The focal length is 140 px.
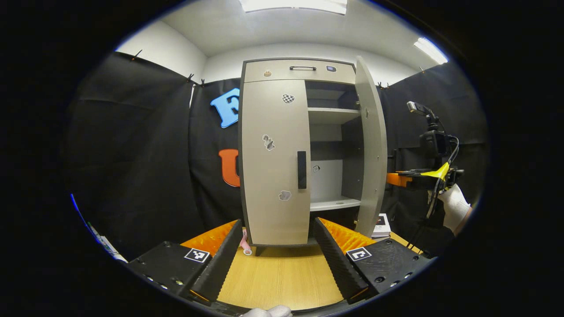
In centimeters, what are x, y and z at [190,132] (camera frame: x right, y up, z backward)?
(-71.9, 25.8, -94.8)

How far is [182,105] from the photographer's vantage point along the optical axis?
2.635 ft

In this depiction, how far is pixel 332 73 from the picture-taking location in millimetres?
472

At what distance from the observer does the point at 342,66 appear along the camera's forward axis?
45.9cm

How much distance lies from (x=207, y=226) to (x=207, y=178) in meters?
0.516

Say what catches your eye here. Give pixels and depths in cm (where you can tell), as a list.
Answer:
- double-door shoe cabinet [299, 70]: 48.5 cm
- shelves [332, 115]: 55.2 cm
- wooden table [277, 281]

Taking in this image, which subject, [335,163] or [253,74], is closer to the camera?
[253,74]

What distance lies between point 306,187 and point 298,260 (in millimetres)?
502

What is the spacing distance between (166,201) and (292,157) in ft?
2.845

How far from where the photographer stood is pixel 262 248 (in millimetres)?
700

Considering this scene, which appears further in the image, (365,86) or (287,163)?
(287,163)

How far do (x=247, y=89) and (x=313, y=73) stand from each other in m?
0.290

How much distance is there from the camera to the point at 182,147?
847 millimetres

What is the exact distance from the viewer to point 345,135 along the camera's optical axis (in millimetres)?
715

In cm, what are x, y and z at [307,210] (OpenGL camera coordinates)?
(11.0, -23.0, -53.0)

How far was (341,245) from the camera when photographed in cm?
8.6

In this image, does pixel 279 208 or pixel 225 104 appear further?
pixel 225 104

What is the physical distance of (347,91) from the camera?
0.551m
